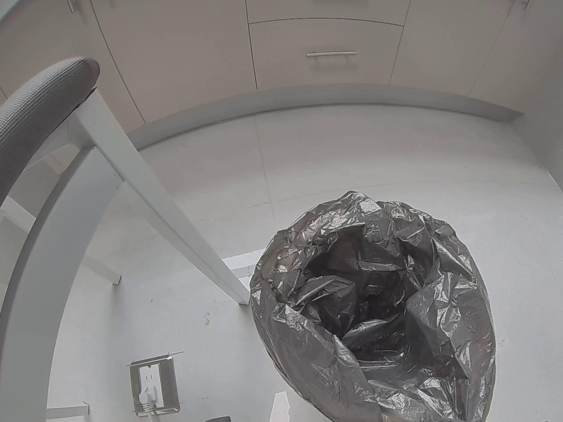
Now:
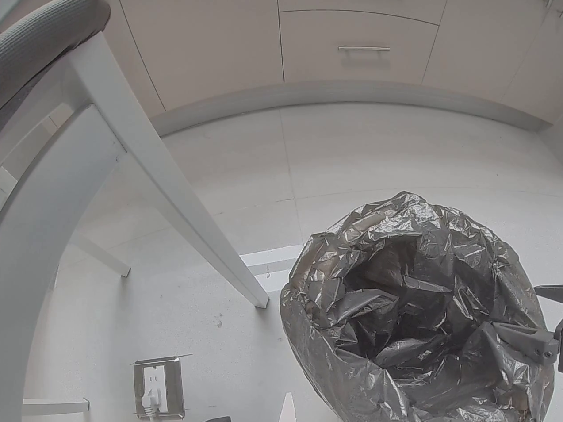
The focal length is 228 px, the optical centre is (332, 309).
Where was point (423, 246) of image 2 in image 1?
[368, 233]
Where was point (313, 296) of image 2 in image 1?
[276, 284]
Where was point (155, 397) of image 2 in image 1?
[151, 393]
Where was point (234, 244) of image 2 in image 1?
[216, 248]
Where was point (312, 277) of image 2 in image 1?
[277, 270]
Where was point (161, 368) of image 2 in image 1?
[156, 367]
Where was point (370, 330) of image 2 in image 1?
[335, 313]
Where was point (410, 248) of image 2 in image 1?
[358, 237]
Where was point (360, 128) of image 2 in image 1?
[331, 130]
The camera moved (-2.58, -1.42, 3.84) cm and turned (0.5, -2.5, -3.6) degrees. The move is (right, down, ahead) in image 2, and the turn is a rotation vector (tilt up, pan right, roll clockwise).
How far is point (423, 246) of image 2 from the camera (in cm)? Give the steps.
Same point in image 1: (368, 233)
Lens distortion: too large to triangulate
Depth by eye ≈ 18.4 cm
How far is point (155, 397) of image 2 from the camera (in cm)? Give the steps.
Same point in image 1: (151, 393)
Lens distortion: too large to triangulate
Depth by eye ≈ 35.0 cm
